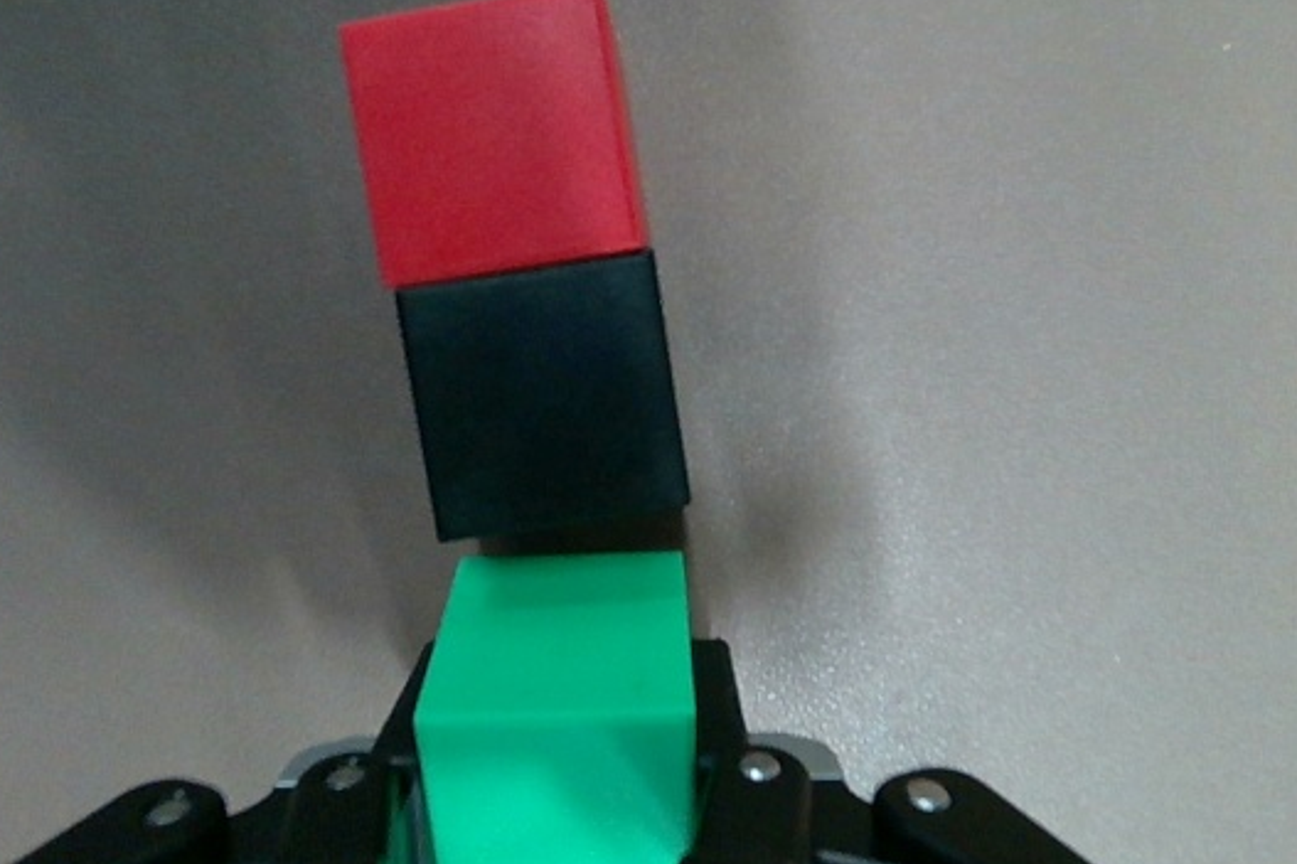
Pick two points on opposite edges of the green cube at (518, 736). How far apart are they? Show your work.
True span ≈ 3.3 cm
Edges: (417, 739), (695, 731)
Span in pixels = √((695 − 417)² + (739 − 731)²) = 278 px
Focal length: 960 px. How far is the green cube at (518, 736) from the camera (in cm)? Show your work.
Depth = focal length × true span / span in pixels = 960 × 3.3 / 278 = 11.4 cm
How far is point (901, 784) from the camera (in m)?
0.111
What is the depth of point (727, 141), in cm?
15.6
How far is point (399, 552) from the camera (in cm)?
16.0
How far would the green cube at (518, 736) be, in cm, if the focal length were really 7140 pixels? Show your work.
Depth = focal length × true span / span in pixels = 7140 × 3.3 / 278 = 84.8 cm
